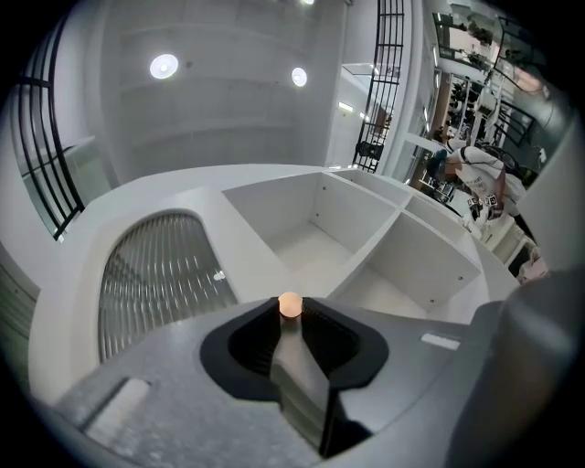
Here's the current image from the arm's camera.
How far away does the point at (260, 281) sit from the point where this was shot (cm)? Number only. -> 13.3
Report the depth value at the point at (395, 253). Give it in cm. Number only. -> 39.3
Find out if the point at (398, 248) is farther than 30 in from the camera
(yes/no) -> No
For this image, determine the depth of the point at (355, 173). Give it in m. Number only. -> 0.652
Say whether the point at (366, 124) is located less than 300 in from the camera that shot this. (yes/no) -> Yes
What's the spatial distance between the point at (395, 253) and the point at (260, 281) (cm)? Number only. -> 45.5
